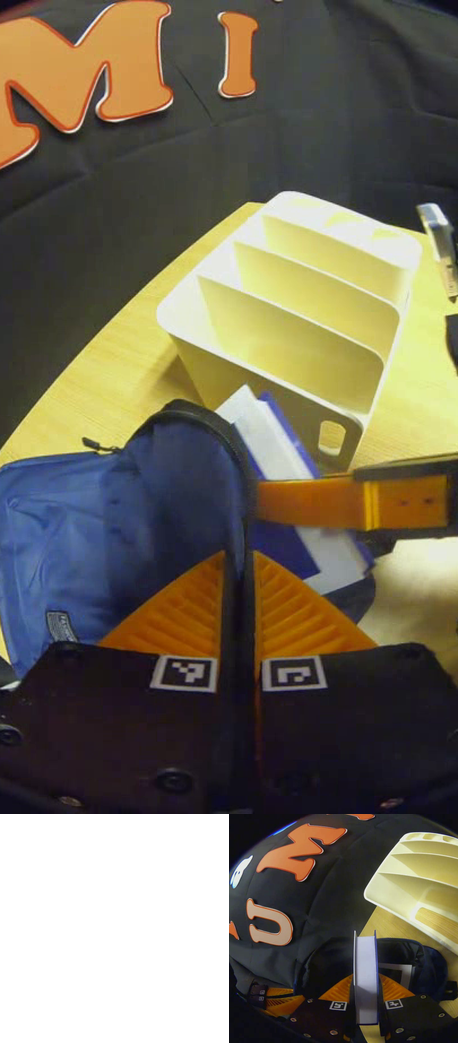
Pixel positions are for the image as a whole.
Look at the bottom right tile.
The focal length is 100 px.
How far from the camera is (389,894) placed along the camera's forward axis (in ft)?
0.790

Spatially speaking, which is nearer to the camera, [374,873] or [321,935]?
[374,873]

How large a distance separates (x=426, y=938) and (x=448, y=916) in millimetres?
95

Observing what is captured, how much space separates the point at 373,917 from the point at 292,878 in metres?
0.431

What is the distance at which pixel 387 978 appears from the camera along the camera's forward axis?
109mm

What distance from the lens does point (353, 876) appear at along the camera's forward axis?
1.258 ft

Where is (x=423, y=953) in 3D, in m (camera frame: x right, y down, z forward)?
(0.166, 0.060, 0.160)

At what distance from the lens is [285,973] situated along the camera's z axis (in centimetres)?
47.7

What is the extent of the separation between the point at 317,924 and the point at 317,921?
0.015 m

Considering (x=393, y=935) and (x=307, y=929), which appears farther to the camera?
(x=307, y=929)

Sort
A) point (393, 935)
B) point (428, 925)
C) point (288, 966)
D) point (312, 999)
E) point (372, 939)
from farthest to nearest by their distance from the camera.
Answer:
point (288, 966), point (393, 935), point (428, 925), point (372, 939), point (312, 999)

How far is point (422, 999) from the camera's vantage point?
0.044 m

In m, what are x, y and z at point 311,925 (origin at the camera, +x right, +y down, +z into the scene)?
(-0.159, -0.019, 0.490)

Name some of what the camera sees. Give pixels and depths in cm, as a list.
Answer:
- book [365,973]: 11.4 cm

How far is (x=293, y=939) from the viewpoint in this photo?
46.6 cm

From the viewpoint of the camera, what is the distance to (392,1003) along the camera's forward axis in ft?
0.174

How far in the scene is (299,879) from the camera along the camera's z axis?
344mm

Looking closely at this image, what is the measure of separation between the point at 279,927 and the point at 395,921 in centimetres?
51.1
